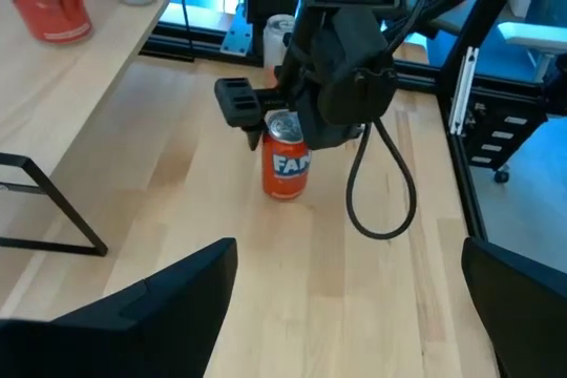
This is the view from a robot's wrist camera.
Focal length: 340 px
Taken left-right from the claw, the canned beverage at (285,148) is located five centimetres left.
Only counting the approach direction, the canned beverage at (285,148) is forward of the fingertip plane by thirty centimetres.
